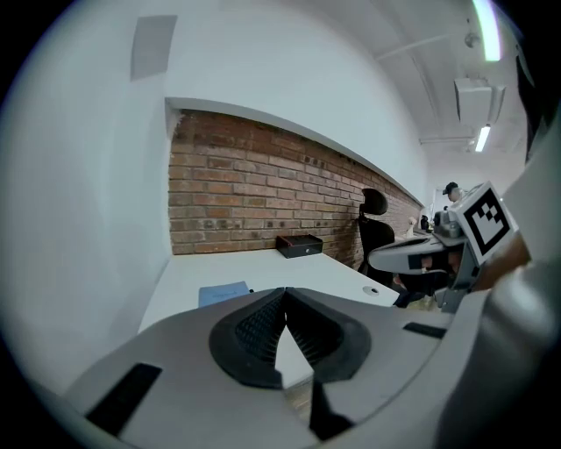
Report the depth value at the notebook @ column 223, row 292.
14.0 inches
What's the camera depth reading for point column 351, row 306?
2.7 inches
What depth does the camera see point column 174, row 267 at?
17.2 inches
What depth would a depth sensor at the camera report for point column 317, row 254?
29.3 inches
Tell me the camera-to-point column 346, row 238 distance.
44.1 inches
